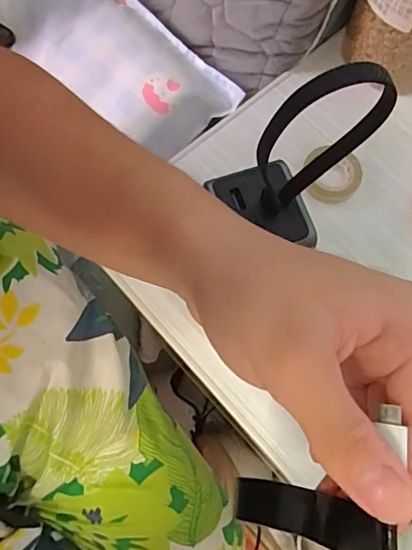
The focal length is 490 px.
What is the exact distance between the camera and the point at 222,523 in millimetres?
462

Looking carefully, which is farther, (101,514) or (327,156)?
(101,514)

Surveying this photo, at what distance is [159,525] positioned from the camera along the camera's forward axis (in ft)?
1.40

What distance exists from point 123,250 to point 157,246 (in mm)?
21

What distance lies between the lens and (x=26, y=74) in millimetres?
276

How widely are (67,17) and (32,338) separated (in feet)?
1.02

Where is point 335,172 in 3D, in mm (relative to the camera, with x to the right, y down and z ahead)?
(109, -88, 396)

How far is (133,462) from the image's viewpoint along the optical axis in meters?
0.42

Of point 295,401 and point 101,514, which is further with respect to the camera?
point 101,514

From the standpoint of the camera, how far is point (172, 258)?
19.8cm

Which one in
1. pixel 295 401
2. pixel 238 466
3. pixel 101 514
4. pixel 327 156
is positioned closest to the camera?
pixel 295 401

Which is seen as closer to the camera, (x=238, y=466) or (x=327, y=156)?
(x=327, y=156)

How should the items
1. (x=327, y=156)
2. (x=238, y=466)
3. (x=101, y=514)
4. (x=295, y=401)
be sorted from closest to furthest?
(x=295, y=401), (x=327, y=156), (x=101, y=514), (x=238, y=466)

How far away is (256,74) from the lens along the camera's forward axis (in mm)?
443

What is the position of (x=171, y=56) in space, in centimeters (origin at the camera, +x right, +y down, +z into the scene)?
(-3.3, -21.5, 46.3)

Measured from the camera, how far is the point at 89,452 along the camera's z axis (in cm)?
40.9

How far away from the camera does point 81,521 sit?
0.43 metres

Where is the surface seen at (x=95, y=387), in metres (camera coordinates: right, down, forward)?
(-0.091, 0.092, 0.427)

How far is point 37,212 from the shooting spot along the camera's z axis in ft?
0.82

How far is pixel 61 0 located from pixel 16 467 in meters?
0.43

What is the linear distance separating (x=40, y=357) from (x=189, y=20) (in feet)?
1.13

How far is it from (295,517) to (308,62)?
37.6 cm

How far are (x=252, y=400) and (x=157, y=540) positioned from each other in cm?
17.1
